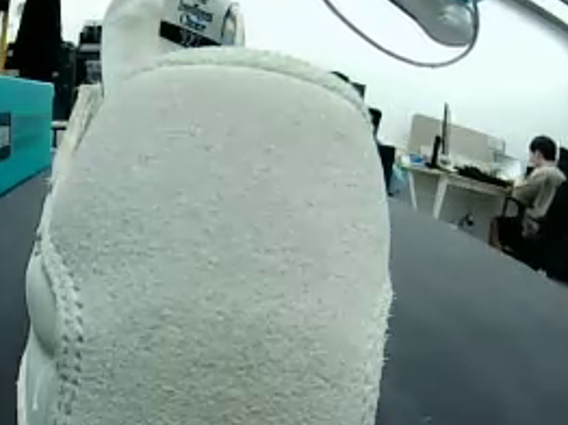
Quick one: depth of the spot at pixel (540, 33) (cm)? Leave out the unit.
369.8
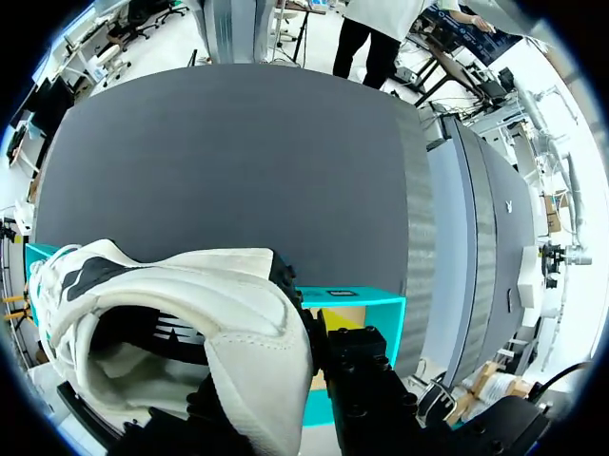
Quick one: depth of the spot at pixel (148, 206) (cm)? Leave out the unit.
37.9
